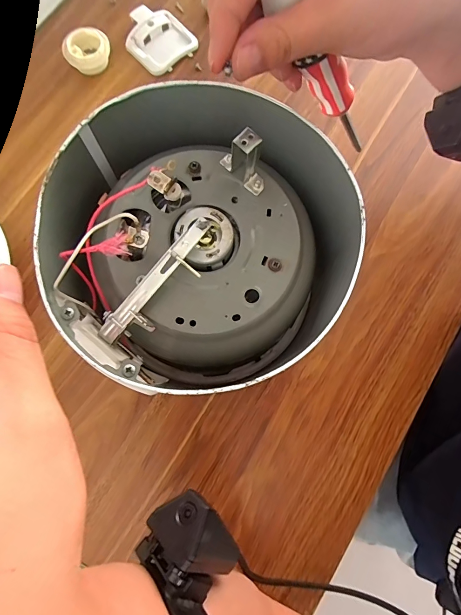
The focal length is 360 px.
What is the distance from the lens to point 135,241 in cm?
22.3

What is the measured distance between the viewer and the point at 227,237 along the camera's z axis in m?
0.244

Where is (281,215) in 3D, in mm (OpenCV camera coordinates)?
(37, -66, 256)

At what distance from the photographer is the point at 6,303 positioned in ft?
0.424

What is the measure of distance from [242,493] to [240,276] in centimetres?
21.2

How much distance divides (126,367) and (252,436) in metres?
0.176

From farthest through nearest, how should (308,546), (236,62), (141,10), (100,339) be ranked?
(141,10) > (308,546) > (100,339) > (236,62)

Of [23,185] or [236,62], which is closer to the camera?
[236,62]

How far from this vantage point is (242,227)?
0.832 ft

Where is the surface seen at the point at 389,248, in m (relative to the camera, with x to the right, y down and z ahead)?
(0.171, -0.064, 0.386)

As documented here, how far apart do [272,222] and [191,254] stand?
0.062 metres

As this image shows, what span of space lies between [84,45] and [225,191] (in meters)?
0.346

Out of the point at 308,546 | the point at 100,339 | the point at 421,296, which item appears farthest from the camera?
the point at 421,296

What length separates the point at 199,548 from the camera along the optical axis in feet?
0.593

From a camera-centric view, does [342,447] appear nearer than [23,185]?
Yes

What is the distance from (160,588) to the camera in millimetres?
183

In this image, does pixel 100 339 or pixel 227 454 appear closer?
pixel 100 339

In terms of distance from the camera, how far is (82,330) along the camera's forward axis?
0.757ft

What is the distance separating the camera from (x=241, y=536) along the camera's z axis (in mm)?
323

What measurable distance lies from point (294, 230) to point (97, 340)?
0.502 feet

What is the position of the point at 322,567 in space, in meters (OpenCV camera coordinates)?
(0.083, 0.234, 0.324)

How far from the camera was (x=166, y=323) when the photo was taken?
0.239 metres

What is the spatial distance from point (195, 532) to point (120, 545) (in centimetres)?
19.4
